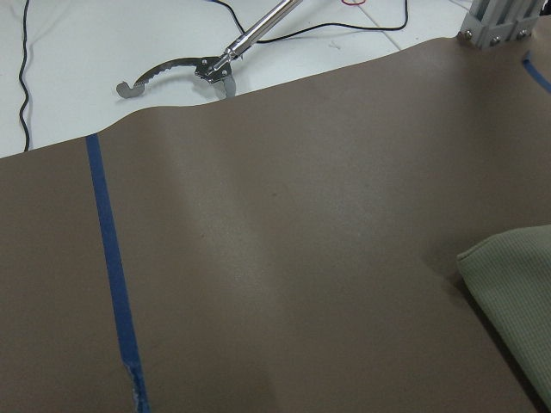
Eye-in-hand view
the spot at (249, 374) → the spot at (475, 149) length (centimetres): 24.6
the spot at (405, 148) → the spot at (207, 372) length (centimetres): 22.4
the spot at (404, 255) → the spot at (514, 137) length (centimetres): 15.5
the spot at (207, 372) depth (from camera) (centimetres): 23.0
